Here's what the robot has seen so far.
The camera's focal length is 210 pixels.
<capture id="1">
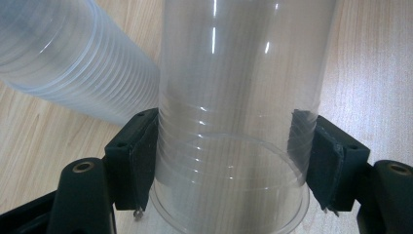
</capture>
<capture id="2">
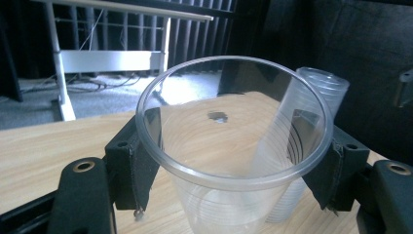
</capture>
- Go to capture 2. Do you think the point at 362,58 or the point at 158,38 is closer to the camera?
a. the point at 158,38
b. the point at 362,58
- b
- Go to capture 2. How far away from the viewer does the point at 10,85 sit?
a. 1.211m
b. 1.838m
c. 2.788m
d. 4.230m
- a
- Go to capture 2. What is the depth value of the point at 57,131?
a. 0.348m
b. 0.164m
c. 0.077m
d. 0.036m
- a
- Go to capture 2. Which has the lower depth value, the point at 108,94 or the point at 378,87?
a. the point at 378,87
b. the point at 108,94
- a
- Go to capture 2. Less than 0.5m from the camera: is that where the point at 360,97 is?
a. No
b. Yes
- a
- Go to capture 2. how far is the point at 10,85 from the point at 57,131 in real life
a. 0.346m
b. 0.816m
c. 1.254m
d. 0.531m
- c
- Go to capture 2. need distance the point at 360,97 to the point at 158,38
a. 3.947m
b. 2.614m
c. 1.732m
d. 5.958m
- c
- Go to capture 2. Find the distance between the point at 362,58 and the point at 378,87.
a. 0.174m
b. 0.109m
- a
